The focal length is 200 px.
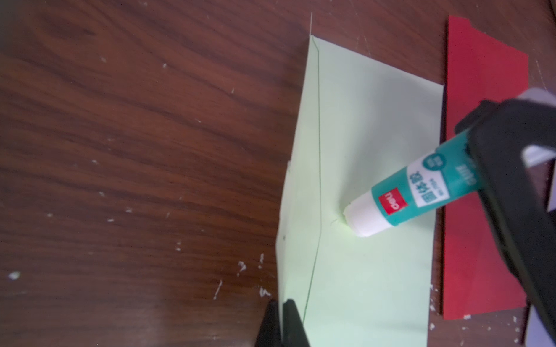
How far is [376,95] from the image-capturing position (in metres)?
0.14

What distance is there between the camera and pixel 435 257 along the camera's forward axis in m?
0.14

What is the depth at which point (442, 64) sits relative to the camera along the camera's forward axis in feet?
0.53

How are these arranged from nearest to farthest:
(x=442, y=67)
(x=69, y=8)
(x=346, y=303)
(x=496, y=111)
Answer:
(x=496, y=111)
(x=69, y=8)
(x=346, y=303)
(x=442, y=67)

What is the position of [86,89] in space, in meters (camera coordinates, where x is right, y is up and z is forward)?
(-0.083, 0.034, 0.090)

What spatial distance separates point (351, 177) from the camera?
127 millimetres

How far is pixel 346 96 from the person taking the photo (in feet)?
0.43

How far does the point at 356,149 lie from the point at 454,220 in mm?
102

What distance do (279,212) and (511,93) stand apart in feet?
0.79

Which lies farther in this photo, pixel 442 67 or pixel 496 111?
pixel 442 67

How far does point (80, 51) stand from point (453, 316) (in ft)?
0.90

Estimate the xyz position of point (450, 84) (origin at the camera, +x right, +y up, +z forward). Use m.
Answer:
(0.135, 0.065, 0.162)

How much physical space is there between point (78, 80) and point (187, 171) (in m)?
0.06

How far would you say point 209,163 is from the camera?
4.06 inches

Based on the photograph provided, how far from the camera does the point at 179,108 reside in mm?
101

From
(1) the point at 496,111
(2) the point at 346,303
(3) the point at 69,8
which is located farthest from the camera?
(2) the point at 346,303

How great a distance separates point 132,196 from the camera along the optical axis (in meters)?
0.09

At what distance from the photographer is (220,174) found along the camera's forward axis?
0.342ft

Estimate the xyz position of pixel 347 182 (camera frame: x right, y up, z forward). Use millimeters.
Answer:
(44, -6, 126)

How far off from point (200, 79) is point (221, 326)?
0.385 ft

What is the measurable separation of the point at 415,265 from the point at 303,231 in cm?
9.2

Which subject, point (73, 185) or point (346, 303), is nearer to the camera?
point (73, 185)
